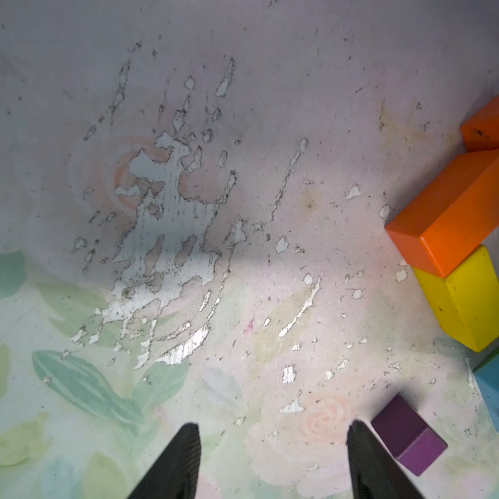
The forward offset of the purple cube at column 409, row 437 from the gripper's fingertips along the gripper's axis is 0.047 m.
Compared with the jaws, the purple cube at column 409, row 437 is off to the right.
